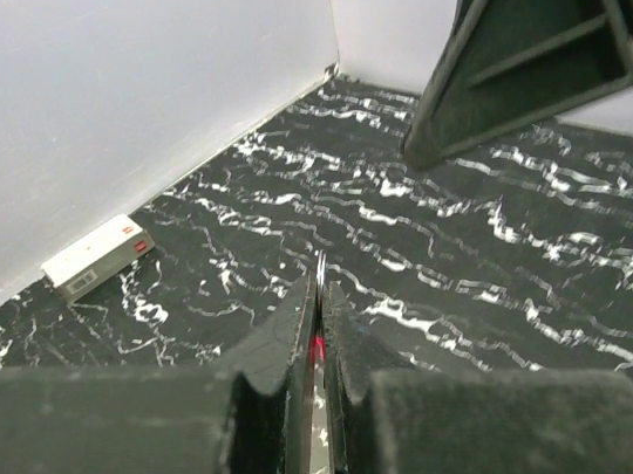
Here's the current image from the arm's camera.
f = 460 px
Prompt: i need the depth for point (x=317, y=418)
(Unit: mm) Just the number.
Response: 372

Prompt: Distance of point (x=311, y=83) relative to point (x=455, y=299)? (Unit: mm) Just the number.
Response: 556

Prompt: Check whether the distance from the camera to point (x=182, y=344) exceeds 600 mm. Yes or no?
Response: no

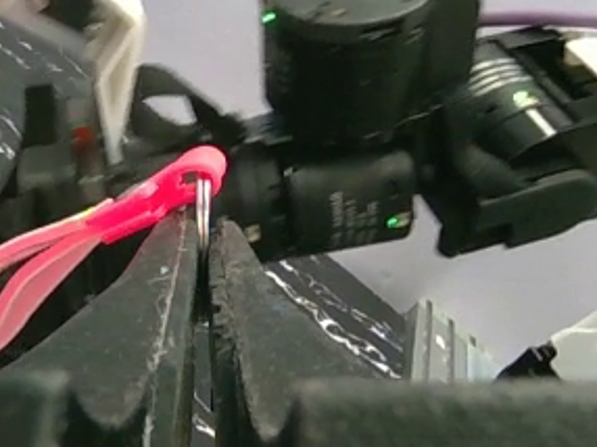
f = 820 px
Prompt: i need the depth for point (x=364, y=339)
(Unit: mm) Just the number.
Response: 742

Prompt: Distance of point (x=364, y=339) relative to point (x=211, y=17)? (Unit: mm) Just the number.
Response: 344

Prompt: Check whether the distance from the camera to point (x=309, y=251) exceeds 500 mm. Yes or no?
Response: no

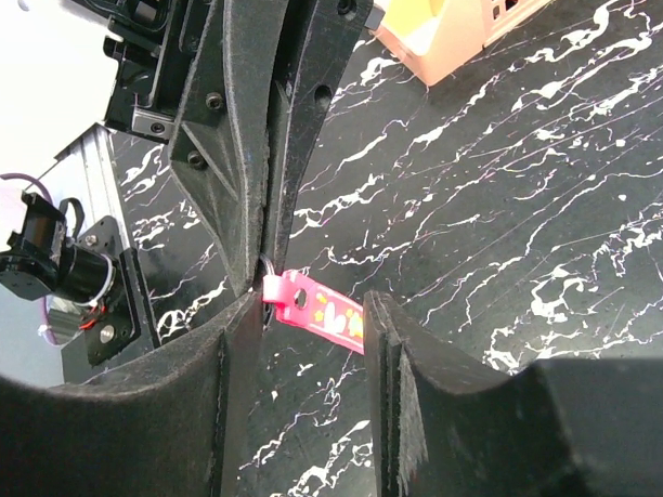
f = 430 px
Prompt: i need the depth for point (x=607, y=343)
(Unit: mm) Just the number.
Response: 278

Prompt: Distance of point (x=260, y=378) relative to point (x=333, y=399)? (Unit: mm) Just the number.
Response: 74

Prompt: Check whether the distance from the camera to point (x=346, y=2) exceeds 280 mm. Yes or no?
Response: no

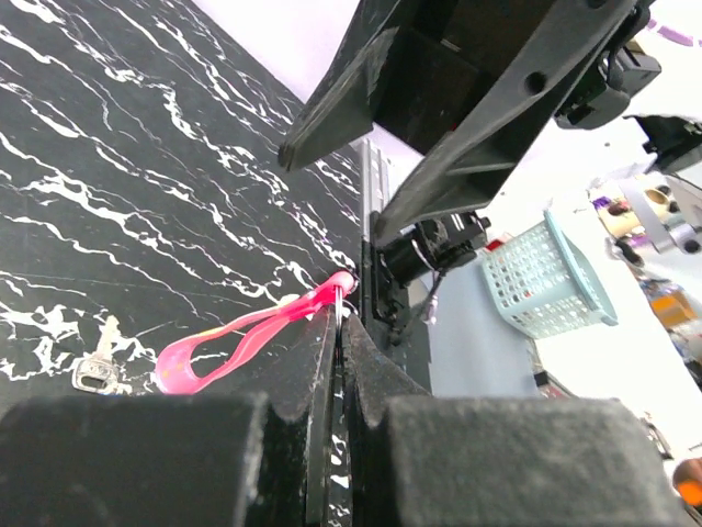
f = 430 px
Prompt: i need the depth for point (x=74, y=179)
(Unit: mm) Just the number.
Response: 312

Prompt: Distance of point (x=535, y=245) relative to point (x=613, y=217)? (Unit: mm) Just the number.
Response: 2375

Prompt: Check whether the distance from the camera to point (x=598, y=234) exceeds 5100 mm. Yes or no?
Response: no

